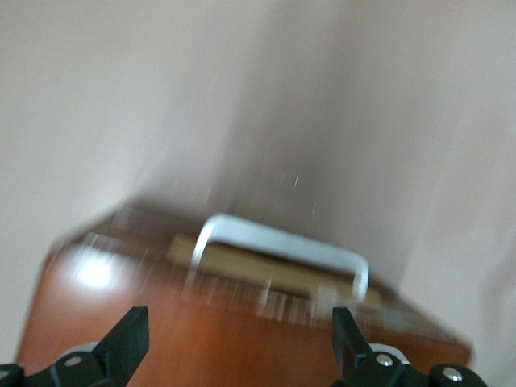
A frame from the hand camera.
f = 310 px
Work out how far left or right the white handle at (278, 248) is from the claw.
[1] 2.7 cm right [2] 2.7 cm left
1
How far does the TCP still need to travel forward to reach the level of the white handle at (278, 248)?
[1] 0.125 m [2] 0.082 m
1
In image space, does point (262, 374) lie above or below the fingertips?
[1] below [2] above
1
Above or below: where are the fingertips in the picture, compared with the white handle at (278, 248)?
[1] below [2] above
1
